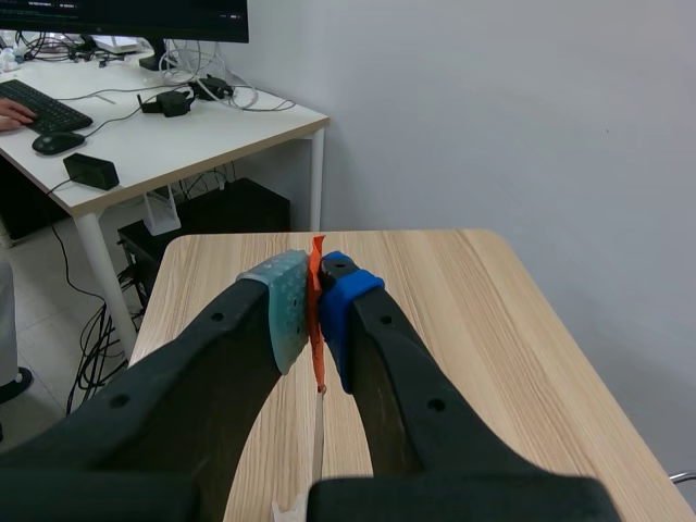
between the point at (562, 359) and the point at (561, 446) which is further from camera
=> It's the point at (562, 359).
Tell me the distance between the point at (561, 446) and the point at (562, 359).
=> Roughly 136mm.
What distance is there between the point at (362, 152) and the point at (348, 431)?
=> About 895mm apart.
How far from the camera would you say the point at (348, 431) is?
=> Somewhere near 480mm.
Am I right that the point at (413, 36) is closer to the camera than the point at (353, 458), or not?
=> No.
The point at (546, 276) or the point at (362, 152): which one is farther away from the camera?
=> The point at (362, 152) is deeper.
Measure the point at (353, 458) to the point at (546, 276), straight line.
=> Just about 737mm.
